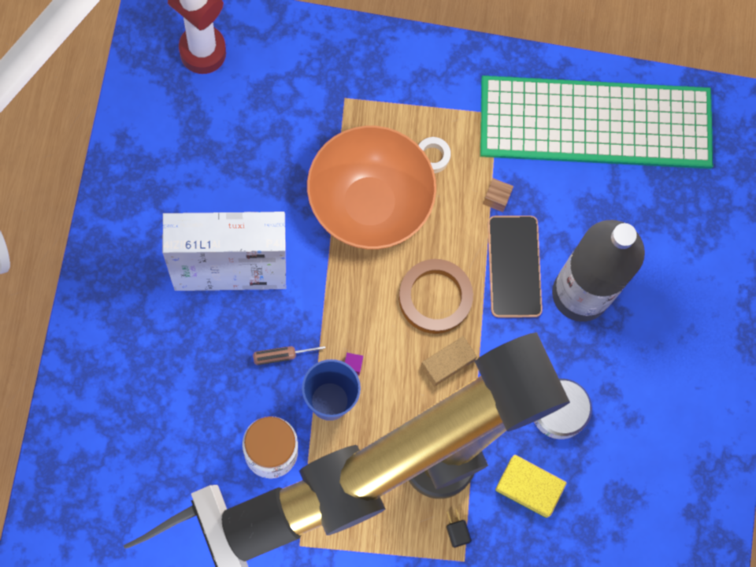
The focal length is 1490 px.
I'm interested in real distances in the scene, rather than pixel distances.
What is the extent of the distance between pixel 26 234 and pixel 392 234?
1.094 m

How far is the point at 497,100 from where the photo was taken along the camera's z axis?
7.524 feet

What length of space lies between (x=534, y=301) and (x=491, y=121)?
0.287m

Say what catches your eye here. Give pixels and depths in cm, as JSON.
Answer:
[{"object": "cup", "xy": [331, 389], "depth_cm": 217.9}, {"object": "keyboard", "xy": [596, 122], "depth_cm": 229.3}]

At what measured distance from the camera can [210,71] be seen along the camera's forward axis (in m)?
2.290

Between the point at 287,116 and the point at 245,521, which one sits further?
the point at 287,116

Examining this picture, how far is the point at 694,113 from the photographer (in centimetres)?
230.9

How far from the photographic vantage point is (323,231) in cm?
224.5

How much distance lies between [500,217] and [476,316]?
15.6 centimetres

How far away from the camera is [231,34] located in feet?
7.606

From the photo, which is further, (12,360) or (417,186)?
(12,360)

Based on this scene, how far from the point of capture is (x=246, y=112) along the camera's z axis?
228.7 centimetres

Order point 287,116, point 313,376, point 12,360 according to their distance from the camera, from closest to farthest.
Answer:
1. point 313,376
2. point 287,116
3. point 12,360

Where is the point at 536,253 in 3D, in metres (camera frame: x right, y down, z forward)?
(0.238, -0.044, 2.244)

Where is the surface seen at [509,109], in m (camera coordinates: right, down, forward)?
(0.201, -0.268, 2.291)

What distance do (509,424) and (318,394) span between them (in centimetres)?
58.9

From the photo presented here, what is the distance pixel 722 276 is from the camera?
7.416 ft

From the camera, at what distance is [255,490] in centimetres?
214.2
